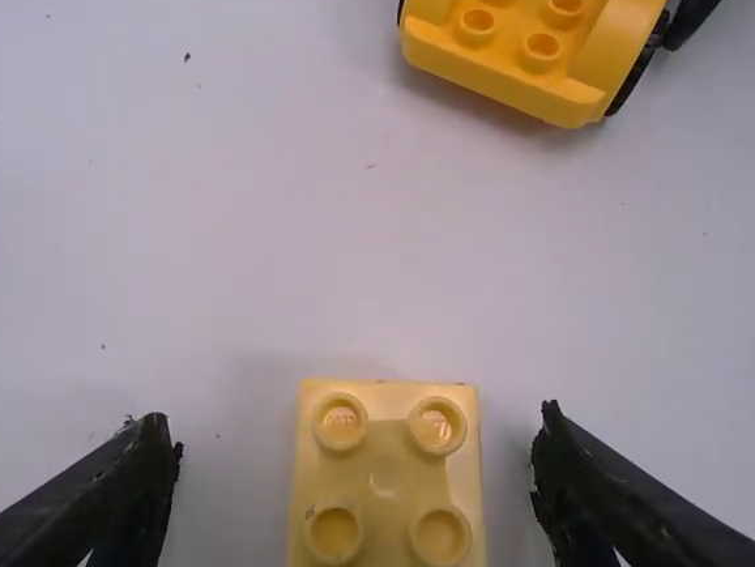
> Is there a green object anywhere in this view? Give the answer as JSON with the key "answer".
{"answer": "no"}
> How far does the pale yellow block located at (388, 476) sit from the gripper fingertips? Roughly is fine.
My estimate: 1cm.
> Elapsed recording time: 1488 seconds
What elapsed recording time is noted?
1488 seconds
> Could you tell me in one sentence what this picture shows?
A pale yellow toy brick sits between two dark gripper fingers on a light, speckled surface, with part of a brighter yellow toy piece with black parts at the top.
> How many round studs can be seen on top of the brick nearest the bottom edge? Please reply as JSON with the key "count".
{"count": 4}
